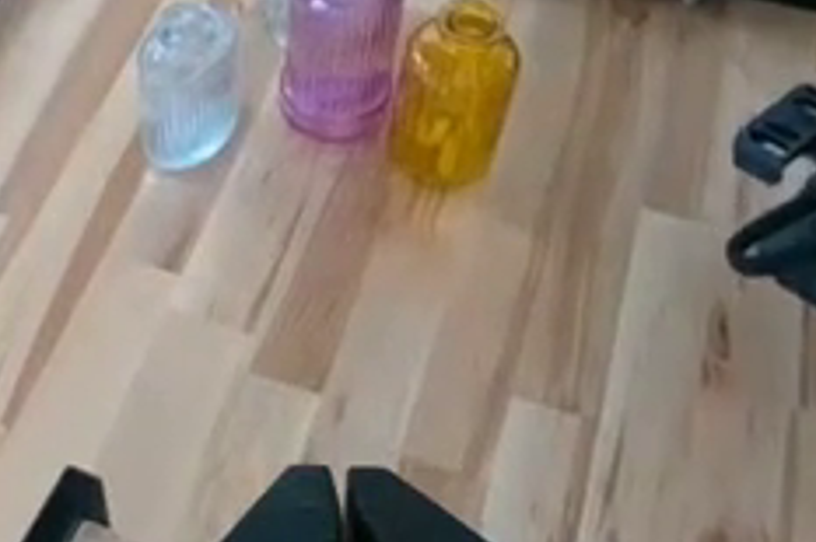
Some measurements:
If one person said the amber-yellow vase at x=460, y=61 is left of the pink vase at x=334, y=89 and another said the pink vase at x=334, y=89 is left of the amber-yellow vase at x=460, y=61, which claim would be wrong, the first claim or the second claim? the first claim
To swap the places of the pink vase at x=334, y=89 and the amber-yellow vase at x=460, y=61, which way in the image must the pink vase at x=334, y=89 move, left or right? right
